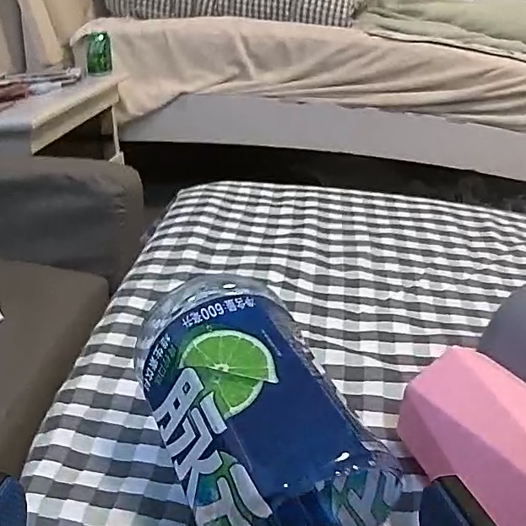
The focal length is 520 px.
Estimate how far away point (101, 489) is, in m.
0.208
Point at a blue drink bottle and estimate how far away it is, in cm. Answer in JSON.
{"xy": [284, 479], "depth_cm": 14.2}
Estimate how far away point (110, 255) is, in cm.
75.2
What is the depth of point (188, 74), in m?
1.301
